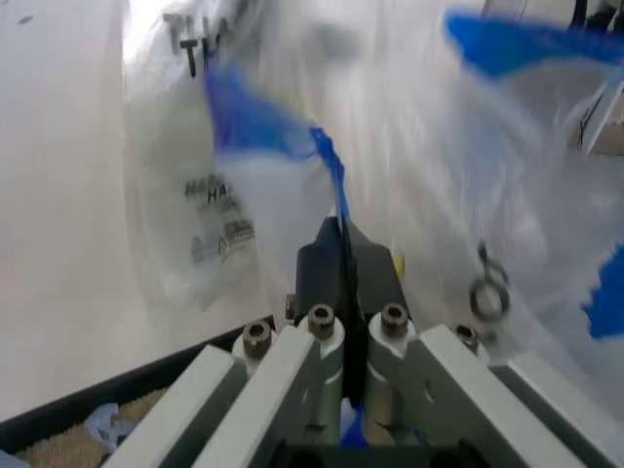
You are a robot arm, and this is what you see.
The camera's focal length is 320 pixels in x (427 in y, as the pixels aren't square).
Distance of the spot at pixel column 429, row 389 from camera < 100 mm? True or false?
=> True
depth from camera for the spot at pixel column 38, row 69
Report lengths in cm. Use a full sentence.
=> The depth of the spot at pixel column 38, row 69 is 31.6 cm.
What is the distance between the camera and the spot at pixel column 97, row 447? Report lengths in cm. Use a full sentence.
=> The distance from the camera to the spot at pixel column 97, row 447 is 49.8 cm.
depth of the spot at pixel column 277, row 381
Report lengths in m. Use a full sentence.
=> The camera sees the spot at pixel column 277, row 381 at a depth of 0.067 m.
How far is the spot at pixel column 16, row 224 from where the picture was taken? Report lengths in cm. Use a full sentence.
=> The spot at pixel column 16, row 224 is at a depth of 35.7 cm.
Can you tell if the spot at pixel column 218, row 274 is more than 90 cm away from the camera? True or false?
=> False
